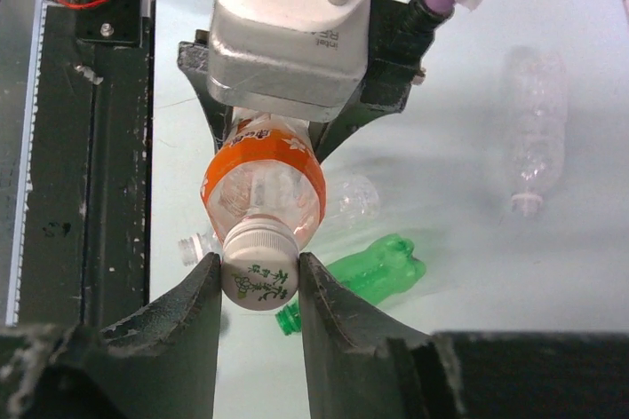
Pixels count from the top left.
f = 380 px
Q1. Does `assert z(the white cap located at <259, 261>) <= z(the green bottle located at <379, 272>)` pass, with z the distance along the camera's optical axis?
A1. yes

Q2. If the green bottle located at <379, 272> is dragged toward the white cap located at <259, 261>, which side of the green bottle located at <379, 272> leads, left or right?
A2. left

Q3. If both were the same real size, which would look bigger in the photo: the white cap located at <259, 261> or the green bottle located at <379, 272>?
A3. the white cap

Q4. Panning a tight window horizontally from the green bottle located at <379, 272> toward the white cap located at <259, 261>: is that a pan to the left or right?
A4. left

